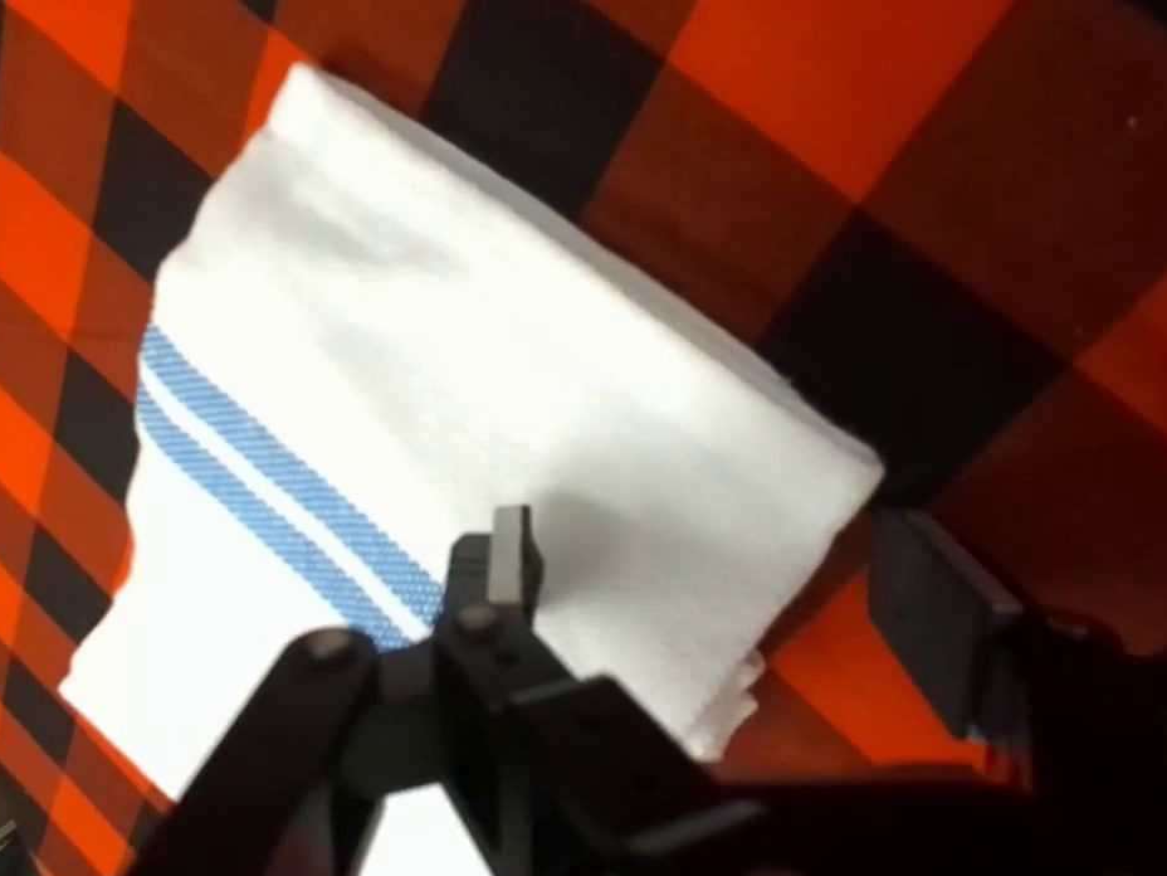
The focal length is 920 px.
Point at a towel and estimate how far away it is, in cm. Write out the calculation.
Pixel: (420, 366)
Endpoints: (140, 362), (728, 735)
Size in pixels = √((728 - 140)² + (735 - 362)²) = 696 px
Physical size ≈ 14.8 cm
Depth = focal length · physical size / size in pixels = 920 · 14.8 / 696 = 19.6 cm
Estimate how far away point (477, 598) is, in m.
0.14
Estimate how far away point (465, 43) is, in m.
0.17
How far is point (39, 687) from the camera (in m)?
0.38
